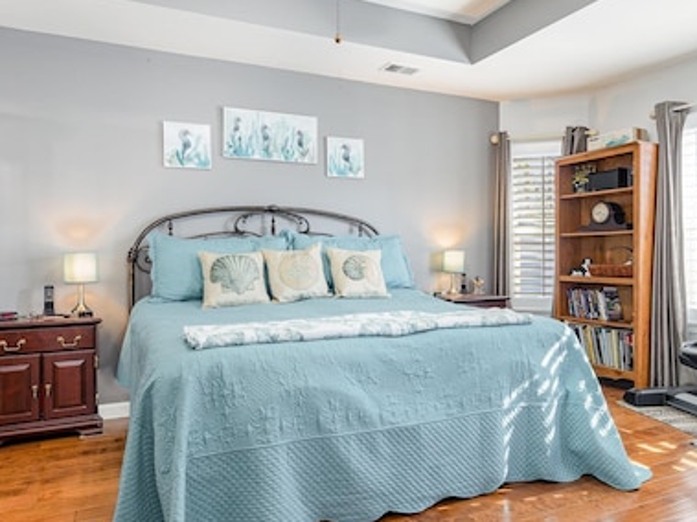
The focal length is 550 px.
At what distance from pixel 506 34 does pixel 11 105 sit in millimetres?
3354

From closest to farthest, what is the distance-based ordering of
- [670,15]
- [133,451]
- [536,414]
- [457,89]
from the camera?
[133,451] → [536,414] → [670,15] → [457,89]

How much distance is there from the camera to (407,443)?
7.36ft

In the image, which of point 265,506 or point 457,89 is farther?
point 457,89

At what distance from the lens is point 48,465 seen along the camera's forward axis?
2.98m

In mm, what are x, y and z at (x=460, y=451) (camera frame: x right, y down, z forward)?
(490, 822, 2353)

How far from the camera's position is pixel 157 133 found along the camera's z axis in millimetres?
4044

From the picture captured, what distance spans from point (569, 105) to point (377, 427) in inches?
159

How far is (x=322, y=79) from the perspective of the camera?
14.8ft

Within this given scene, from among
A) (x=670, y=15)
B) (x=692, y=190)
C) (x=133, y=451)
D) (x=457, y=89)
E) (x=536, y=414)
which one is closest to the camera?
(x=133, y=451)

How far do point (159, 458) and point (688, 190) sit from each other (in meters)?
4.08

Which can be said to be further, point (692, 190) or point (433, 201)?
point (433, 201)

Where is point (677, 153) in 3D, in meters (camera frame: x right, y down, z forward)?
(2.44, -0.80, 3.91)

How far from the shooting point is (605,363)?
4342 millimetres

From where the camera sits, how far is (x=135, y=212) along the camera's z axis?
157 inches

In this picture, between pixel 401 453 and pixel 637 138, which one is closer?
pixel 401 453

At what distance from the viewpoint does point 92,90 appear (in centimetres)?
389

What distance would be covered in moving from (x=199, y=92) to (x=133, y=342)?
2.04 metres

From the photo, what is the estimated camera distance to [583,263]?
4.69 m

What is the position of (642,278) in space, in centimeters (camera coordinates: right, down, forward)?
(223, 13, 402)

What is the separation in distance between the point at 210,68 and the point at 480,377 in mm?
3090

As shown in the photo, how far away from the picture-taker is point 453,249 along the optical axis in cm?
501

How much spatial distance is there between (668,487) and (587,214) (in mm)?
2820
